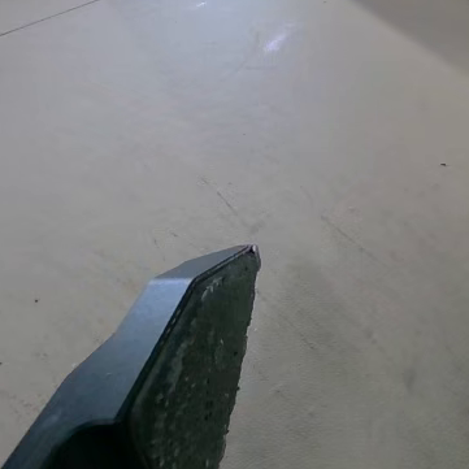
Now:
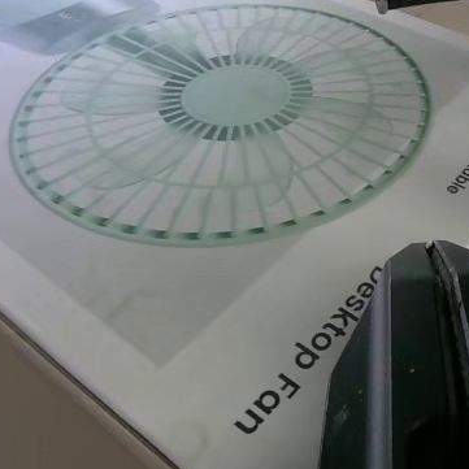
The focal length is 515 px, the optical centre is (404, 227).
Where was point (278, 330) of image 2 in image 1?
out of view
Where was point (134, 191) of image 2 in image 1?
out of view
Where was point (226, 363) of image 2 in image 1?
out of view
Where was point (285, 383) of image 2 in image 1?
out of view
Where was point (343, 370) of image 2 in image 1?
on the gripper
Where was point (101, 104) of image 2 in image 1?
out of view
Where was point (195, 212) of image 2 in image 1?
out of view
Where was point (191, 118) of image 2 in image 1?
out of view
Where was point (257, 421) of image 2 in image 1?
out of view
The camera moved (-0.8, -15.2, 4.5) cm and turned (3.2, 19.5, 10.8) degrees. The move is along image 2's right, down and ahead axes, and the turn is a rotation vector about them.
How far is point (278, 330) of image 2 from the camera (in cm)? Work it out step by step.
In image 1: out of view, so can't triangulate
Estimated depth ≈ 9.8 cm
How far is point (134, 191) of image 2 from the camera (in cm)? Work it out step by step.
In image 1: out of view, so can't triangulate
Estimated depth ≈ 11.8 cm
